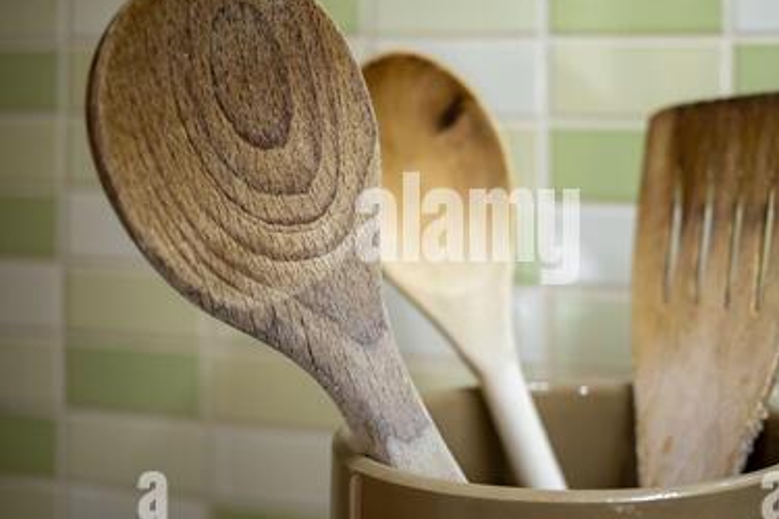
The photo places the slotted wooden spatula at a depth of 0.449 m.
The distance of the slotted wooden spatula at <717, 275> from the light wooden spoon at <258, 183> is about 0.152 m.
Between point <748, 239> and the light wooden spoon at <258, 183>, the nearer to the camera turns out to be the light wooden spoon at <258, 183>.
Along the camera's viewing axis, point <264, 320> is 0.365 m out.
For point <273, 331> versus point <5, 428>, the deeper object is point <5, 428>.
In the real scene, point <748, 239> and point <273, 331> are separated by 0.152 m, point to point.
